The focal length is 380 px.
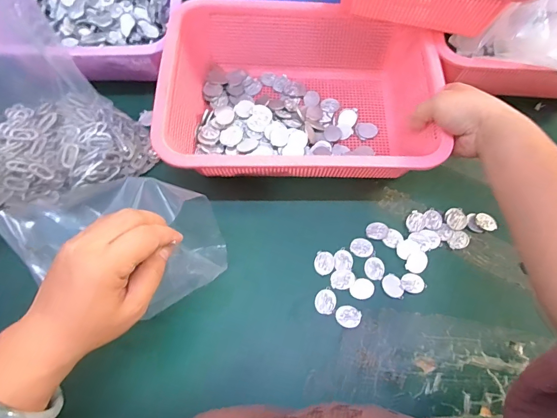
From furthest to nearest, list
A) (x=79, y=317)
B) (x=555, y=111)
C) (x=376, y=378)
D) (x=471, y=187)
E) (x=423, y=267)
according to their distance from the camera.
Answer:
(x=555, y=111) > (x=471, y=187) > (x=423, y=267) > (x=376, y=378) > (x=79, y=317)

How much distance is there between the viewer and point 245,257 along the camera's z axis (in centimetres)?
39.9

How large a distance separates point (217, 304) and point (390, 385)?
0.19 metres

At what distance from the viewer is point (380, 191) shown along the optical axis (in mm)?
439

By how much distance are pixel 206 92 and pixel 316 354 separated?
0.33 m

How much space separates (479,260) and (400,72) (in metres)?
0.25

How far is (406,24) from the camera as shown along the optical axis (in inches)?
17.49

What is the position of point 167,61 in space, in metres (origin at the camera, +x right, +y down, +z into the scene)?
(-0.116, -0.155, 0.415)

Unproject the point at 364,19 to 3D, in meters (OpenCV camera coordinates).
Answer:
(0.104, -0.224, 0.451)

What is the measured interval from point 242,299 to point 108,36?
35.4 cm

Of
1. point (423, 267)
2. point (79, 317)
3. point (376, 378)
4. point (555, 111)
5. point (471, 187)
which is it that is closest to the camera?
point (79, 317)

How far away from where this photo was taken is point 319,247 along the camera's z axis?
408mm

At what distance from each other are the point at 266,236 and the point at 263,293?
63 millimetres

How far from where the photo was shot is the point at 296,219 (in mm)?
421

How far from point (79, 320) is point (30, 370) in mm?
44

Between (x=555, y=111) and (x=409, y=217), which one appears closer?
(x=409, y=217)

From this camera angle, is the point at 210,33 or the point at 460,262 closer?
the point at 460,262

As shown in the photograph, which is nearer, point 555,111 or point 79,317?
point 79,317

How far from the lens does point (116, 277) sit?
0.857ft

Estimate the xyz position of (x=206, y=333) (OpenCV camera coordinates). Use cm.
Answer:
(-6.9, 12.3, 36.9)

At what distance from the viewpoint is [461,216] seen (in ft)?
1.37

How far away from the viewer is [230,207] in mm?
421

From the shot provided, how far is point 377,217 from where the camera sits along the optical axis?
0.42 m
